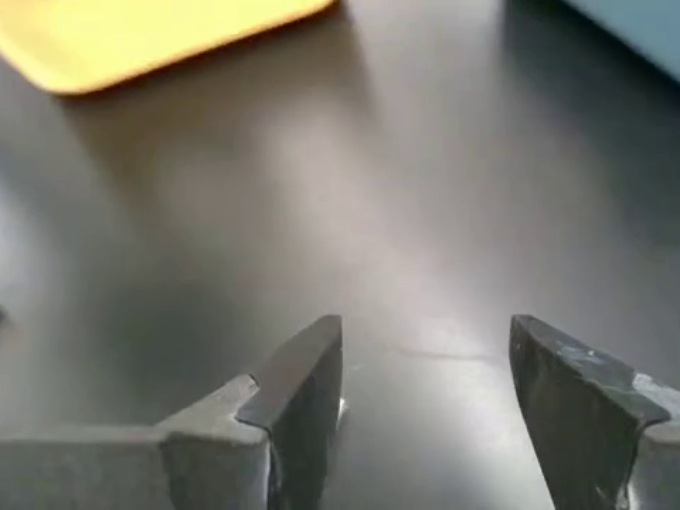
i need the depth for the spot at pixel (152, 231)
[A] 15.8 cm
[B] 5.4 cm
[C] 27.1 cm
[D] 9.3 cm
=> C
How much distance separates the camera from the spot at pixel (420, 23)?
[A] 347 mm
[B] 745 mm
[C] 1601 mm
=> A
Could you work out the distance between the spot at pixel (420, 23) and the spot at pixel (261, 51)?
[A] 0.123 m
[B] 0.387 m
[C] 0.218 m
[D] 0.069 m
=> A
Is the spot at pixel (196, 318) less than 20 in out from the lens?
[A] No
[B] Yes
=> B
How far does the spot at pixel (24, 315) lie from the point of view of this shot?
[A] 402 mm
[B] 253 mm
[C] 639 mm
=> B
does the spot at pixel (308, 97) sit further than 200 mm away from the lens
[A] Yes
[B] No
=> A
